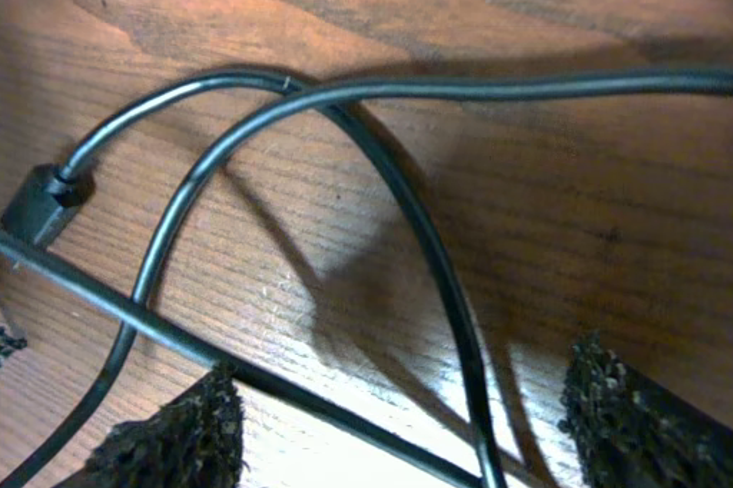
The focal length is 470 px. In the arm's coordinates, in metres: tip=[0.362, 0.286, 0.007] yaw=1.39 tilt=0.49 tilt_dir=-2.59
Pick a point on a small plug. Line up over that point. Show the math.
Small plug: pixel (42, 199)
Going straight down, the gripper lands at: (409, 378)
Error right in the image: about -0.107 m
Error up in the image: about 0.041 m
Image right, in the arm's axes = (cos(yaw), sin(yaw)) = (cos(1.39), sin(1.39)) = (0.180, 0.984)
Image up, in the arm's axes = (-sin(yaw), cos(yaw)) = (-0.984, 0.180)
Move = error right * image right + error up * image up = -0.107 * (0.180, 0.984) + 0.041 * (-0.984, 0.180) = (-0.060, -0.098) m
Target = tip + move = (0.362, 0.286) + (-0.060, -0.098) = (0.302, 0.188) m
Distance to move = sqrt((-0.060)^2 + (-0.098)^2) = 0.115 m
Lined up before moving (within 0.02 m)? 0.115 >= 0.02, so no
